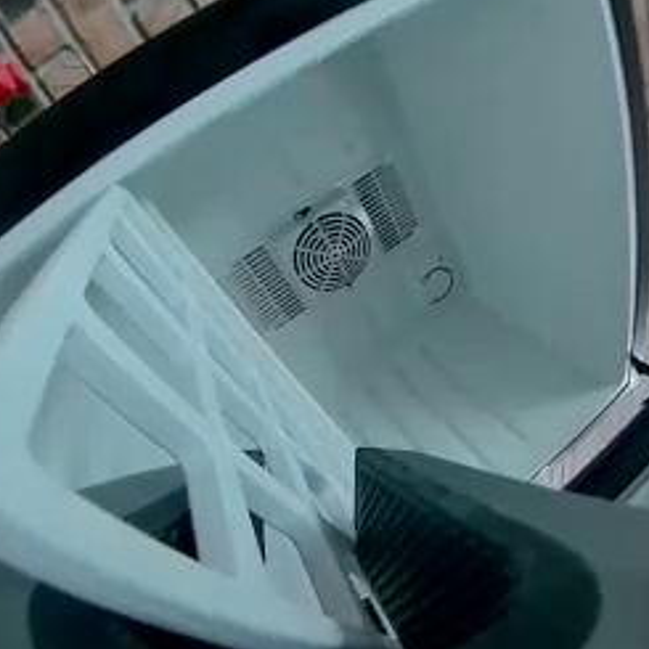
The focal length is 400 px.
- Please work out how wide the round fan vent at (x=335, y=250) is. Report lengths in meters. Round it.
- 0.08 meters.
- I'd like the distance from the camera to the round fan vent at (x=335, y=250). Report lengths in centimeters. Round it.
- 38 centimeters.
